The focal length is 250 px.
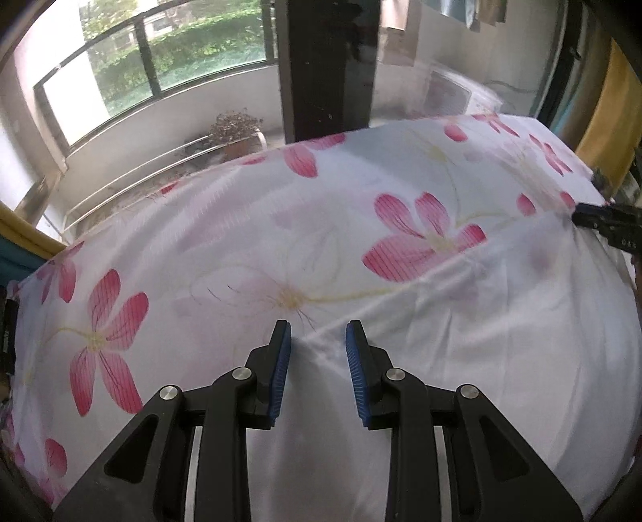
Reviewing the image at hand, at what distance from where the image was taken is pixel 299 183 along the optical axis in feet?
0.61

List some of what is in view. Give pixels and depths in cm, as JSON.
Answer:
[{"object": "sheet", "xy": [401, 289], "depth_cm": 13.9}]

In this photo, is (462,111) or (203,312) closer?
(203,312)

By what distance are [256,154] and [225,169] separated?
0.03 m

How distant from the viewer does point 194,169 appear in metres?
1.28

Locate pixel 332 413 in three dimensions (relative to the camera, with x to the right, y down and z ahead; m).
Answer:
(0.007, 0.072, 0.103)

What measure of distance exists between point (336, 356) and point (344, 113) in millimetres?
266

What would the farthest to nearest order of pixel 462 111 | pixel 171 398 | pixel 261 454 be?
pixel 462 111 > pixel 261 454 > pixel 171 398

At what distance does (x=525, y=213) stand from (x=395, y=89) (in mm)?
1898

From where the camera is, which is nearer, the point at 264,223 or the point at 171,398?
the point at 171,398

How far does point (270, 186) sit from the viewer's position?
0.607 feet

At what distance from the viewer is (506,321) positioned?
0.12 meters

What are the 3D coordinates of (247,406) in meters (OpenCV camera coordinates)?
(-0.023, 0.046, 0.069)

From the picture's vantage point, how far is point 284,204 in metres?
0.17

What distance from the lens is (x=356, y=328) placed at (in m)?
0.11

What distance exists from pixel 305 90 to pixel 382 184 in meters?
0.14

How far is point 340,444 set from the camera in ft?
0.31

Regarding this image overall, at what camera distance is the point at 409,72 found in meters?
1.40
